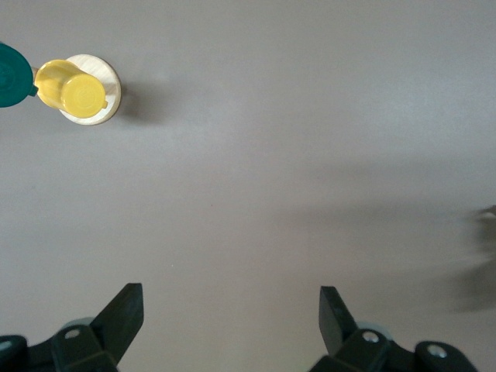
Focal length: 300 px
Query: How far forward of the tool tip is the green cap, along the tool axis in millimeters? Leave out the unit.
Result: 170
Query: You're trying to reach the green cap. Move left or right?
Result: left
